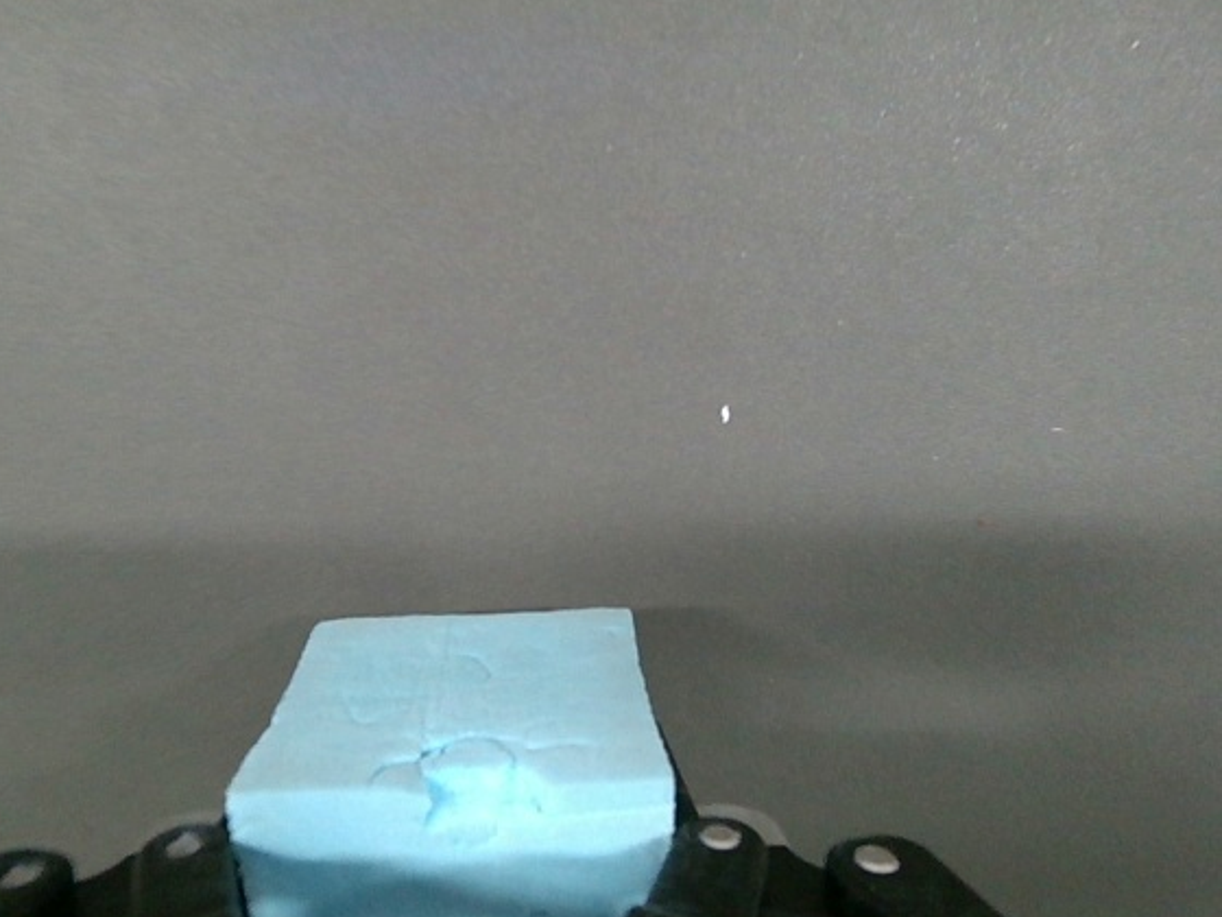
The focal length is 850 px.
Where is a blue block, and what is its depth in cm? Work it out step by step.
Position in the image: (452, 795)
Edges: (228, 801), (673, 801)
Span in the image = 673 − 228 = 445 px
Actual span ≈ 6.0 cm
Depth = focal length × actual span / span in the image = 850 × 6.0 / 445 = 11.5 cm
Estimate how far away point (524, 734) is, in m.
0.126
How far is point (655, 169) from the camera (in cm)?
17.5
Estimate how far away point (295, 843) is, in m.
0.115
